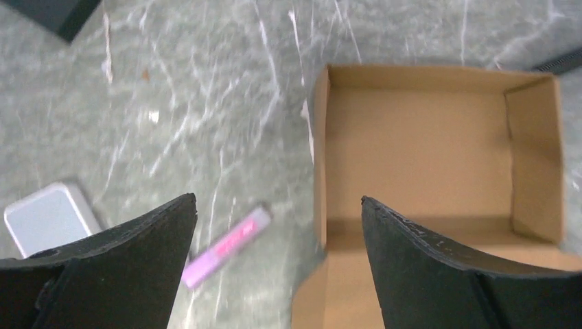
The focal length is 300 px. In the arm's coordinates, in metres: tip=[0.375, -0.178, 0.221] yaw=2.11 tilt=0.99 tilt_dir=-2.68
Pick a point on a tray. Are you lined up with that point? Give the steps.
Tray: pixel (439, 151)
Going straight down, the gripper lands at: (265, 197)
Error right in the picture ~ 0.218 m
Error up in the picture ~ 0.060 m
Picture right, in the arm's axes = (cos(yaw), sin(yaw)) = (cos(2.11), sin(2.11)) = (-0.513, 0.858)
Picture up, in the arm's axes = (-sin(yaw), cos(yaw)) = (-0.858, -0.513)
Move = error right * picture right + error up * picture up = 0.218 * (-0.513, 0.858) + 0.060 * (-0.858, -0.513) = (-0.163, 0.156) m
New position = tip + move = (0.375, -0.178) + (-0.163, 0.156) = (0.212, -0.022) m
Distance to move = sqrt((-0.163)**2 + 0.156**2) = 0.226 m
Lined up (within 0.02 m)? 0.226 >= 0.02, so no
